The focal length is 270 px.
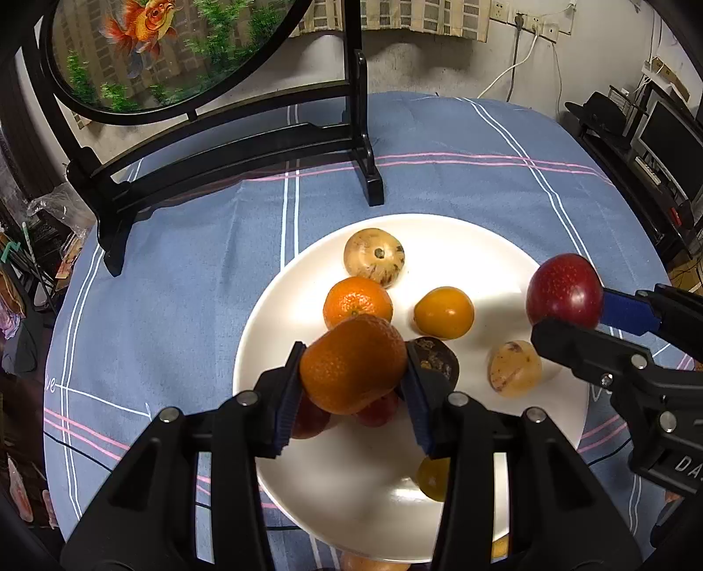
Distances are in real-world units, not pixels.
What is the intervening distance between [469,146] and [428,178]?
0.094 metres

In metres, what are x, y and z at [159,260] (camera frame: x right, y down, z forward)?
(-0.212, -0.020, 0.244)

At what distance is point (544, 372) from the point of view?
161mm

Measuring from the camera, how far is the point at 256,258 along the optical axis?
238 millimetres

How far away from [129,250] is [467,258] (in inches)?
15.26

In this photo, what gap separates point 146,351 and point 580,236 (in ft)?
1.531

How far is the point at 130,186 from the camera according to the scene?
9.62 inches

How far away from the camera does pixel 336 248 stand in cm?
20.5

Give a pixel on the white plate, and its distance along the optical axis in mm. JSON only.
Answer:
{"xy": [440, 229], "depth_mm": 212}

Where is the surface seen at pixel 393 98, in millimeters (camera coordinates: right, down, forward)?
(70, -300, 373)

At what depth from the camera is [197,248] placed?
24.6 cm

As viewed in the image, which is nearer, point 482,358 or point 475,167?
point 482,358

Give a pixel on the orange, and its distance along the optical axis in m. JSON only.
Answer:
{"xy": [354, 365], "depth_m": 0.089}

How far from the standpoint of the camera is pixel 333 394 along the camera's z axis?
89 mm

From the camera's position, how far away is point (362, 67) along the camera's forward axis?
0.633 ft

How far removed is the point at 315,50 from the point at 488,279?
853mm

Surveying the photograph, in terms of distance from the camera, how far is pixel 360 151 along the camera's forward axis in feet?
0.871

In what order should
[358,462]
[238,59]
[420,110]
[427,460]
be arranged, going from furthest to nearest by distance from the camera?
[420,110] > [238,59] > [358,462] > [427,460]

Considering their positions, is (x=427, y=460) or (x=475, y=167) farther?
(x=475, y=167)
